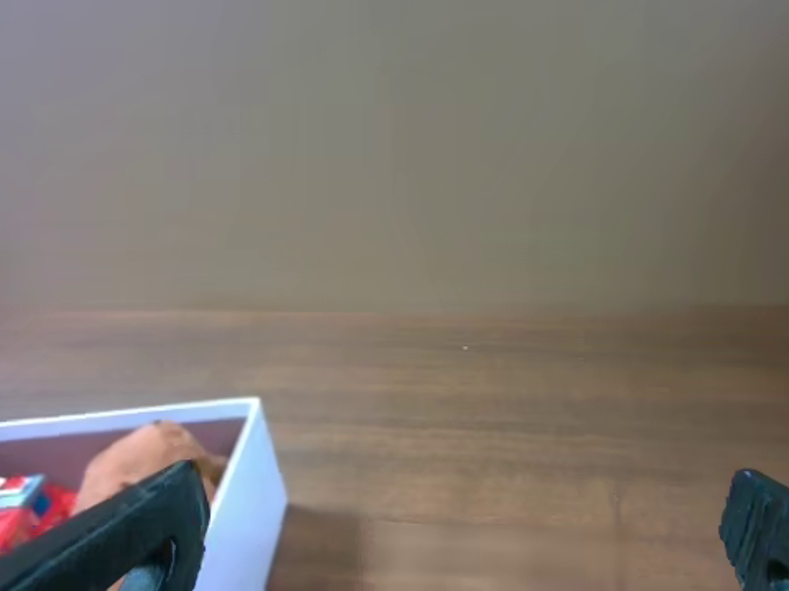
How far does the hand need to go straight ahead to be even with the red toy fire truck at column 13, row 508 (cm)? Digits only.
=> 14.6
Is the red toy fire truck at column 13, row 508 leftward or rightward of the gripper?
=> left
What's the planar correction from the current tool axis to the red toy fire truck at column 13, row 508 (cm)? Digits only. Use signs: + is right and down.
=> (-25.9, 16.1)
